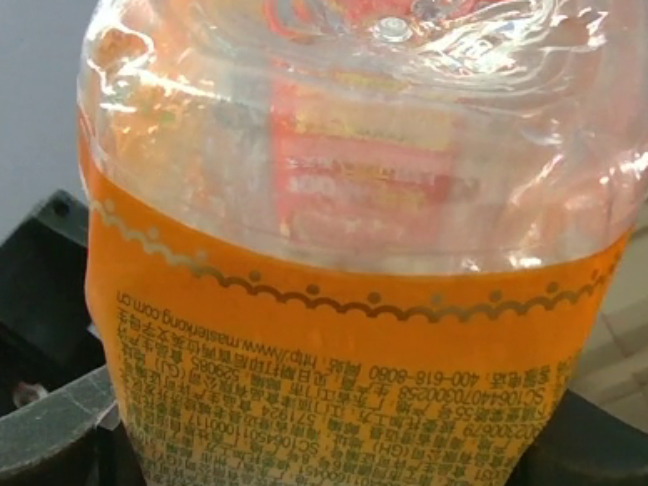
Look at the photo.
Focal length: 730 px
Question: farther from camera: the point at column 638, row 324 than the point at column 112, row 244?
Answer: Yes

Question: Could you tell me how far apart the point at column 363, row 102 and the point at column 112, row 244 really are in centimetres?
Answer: 2.9

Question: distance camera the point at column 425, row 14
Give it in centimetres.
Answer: 8.4

